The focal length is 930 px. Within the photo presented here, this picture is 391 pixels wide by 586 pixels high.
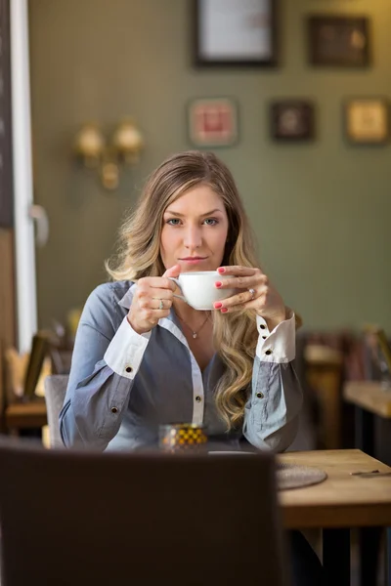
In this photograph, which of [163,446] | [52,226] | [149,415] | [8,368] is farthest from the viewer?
[52,226]

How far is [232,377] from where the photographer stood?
2.05 m

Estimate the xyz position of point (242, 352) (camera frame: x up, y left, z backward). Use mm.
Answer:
(-134, -107, -2090)

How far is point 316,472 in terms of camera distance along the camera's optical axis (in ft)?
5.22

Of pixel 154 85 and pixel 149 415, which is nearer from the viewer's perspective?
pixel 149 415

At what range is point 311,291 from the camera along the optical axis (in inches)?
284

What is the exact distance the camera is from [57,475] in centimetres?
101

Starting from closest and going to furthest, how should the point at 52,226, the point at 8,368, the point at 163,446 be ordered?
the point at 163,446 < the point at 8,368 < the point at 52,226

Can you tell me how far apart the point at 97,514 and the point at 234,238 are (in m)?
1.30

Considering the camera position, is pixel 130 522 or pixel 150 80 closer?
pixel 130 522

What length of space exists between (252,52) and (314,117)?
0.69 meters

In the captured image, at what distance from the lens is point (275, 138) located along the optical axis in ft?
23.4

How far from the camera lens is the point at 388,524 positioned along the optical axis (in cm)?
136

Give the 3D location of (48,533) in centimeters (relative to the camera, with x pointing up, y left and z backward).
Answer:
(-27, 17, -104)

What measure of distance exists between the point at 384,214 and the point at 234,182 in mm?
5162

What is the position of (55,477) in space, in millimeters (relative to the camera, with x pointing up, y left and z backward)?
(-201, 153, -1009)

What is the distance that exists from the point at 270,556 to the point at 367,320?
20.9 ft

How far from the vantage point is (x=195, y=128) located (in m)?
7.09

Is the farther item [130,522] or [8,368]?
[8,368]

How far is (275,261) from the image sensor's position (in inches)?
283

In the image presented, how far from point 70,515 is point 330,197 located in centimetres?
633

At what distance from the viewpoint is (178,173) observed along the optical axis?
2145mm

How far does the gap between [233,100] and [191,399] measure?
17.6 ft
